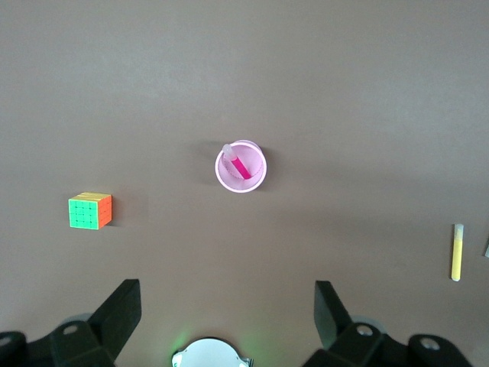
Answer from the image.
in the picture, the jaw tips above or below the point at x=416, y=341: Above.
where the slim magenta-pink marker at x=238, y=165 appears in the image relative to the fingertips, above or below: Above.
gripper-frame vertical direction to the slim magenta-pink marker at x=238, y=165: Up.
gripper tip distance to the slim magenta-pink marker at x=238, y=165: 0.399 meters.
